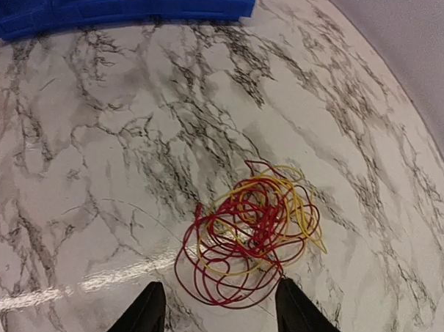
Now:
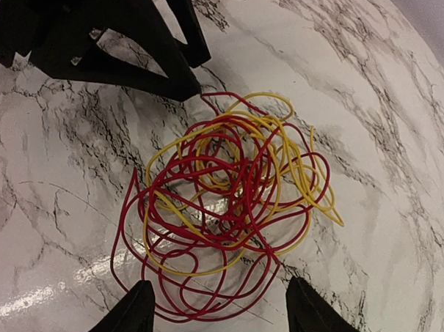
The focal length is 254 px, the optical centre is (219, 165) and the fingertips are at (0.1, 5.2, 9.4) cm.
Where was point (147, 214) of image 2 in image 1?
[201, 233]
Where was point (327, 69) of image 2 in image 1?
[331, 143]
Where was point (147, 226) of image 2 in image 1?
[200, 241]
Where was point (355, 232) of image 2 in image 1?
[336, 260]
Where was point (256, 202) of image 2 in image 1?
[272, 233]
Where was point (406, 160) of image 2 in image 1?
[383, 213]
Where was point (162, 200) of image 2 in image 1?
[212, 225]
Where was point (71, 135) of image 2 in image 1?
[148, 171]
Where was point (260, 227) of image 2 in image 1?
[272, 248]
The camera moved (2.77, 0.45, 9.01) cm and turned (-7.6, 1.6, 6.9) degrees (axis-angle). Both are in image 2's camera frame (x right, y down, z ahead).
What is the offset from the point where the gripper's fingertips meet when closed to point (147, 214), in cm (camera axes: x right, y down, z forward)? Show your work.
Match in image 1: (201, 233)
Lens distortion: small
Corrected for the turn = (201, 233) rotated by (7.6, -1.6, -6.9) degrees = (201, 200)
Disparity in x = 201 - 147 = 54 px
Pixels from centre = 201 - 219 = -18 px
Depth = (focal length * move right - pixels from centre * move ahead) / disparity = (254 * 2.77 - (-18) * 9.01) / 54 = (703.58 - (-162.18)) / 54 = 865.76 / 54 = 16.0 cm
Right of the camera: about -4.7 cm
Down from the camera: about 3.3 cm
From the fingertips = (right, down, depth) - fingertips = (-4.7, 3.3, 16.0) - (0.1, 5.2, 9.4) = (-4.8, -1.9, 6.6) cm
Between the fingers? no
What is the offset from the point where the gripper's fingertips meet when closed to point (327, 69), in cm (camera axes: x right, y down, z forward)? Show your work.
Match in image 1: (331, 143)
Lens distortion: too large to triangulate
Estimated depth: about 21.3 cm
Right of the camera: about 10.2 cm
Down from the camera: about -9.0 cm
From the fingertips = (right, down, depth) - fingertips = (10.2, -9.0, 21.3) - (0.1, 5.2, 9.4) = (10.1, -14.2, 11.9) cm
Between the fingers? no
